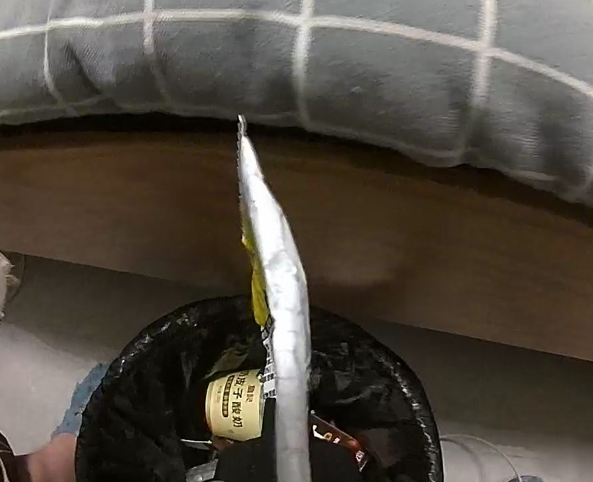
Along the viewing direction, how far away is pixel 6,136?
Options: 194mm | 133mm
194mm
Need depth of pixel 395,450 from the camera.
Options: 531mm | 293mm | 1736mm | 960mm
293mm
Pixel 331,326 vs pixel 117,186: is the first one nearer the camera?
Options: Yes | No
No
